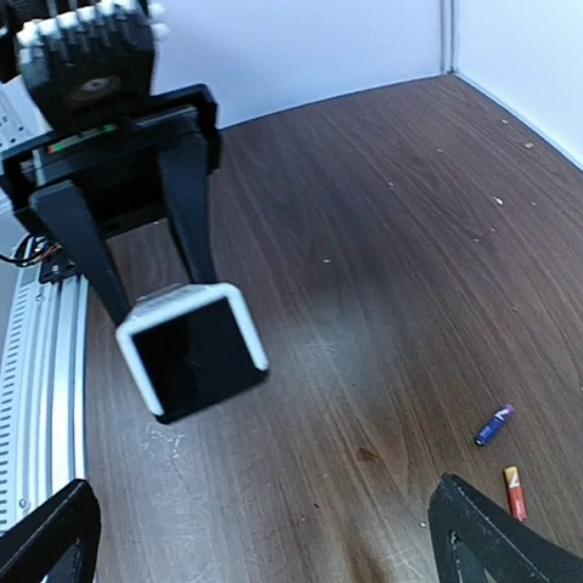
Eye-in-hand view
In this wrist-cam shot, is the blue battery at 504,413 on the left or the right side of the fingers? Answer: right
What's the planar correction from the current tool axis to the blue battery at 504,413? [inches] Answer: right by 7.9 in, down by 4.8 in
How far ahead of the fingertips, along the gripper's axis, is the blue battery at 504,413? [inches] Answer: approx. 6.4 in
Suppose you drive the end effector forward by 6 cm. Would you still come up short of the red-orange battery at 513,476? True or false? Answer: true
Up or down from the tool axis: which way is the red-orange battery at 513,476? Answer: down
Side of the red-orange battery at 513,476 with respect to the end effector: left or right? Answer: right
